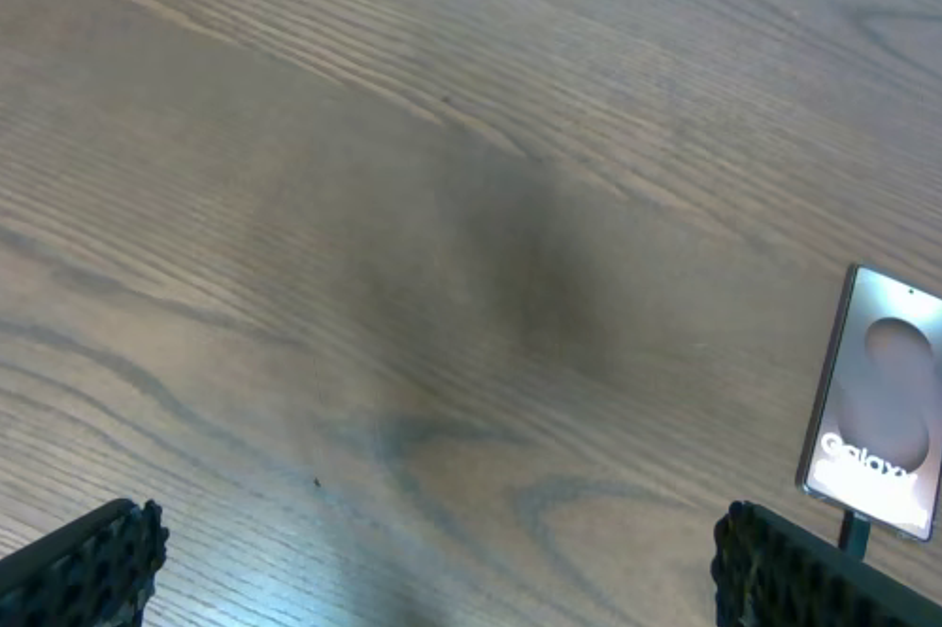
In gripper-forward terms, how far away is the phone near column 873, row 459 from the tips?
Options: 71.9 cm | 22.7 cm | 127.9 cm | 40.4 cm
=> 22.7 cm
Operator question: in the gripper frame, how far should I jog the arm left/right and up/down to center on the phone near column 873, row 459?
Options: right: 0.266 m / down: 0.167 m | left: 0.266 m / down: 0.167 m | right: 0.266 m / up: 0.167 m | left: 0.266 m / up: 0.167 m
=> right: 0.266 m / down: 0.167 m
